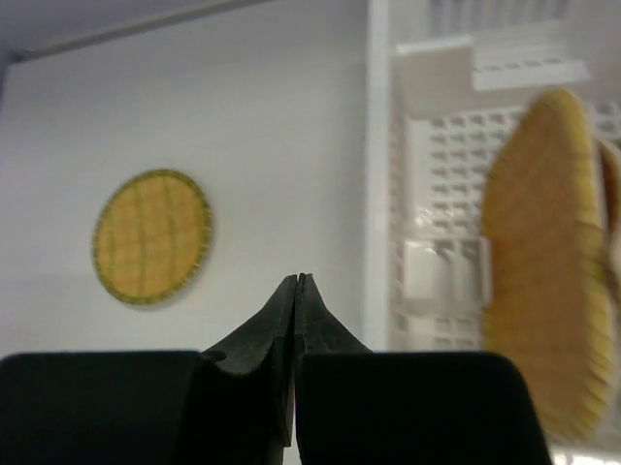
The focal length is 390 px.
Next, the distance between the spot at pixel 601,63 and the point near 152,236. A rough figure will do. Tell me briefly.
It's about 516mm.

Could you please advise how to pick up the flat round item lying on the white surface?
Grip it gently by its edge.

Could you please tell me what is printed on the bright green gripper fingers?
The gripper fingers are black, not green.

Could you work out the distance between the white dish rack near 377,145 and the point near 544,251? A rough figure will do. Tell me briefly.
Roughly 135mm.

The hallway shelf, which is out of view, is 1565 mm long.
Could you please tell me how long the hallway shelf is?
1565 mm

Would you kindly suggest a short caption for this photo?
Gripper above a white work surface

